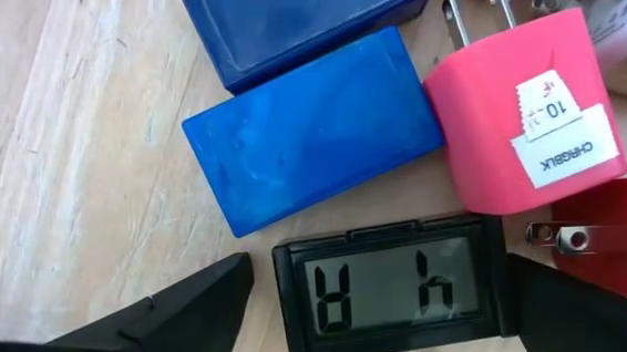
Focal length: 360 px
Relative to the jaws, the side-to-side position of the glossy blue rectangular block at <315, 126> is 16 millimeters left.
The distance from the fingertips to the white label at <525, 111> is 60 millimeters.
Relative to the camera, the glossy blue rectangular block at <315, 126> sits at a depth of 88 millimeters.
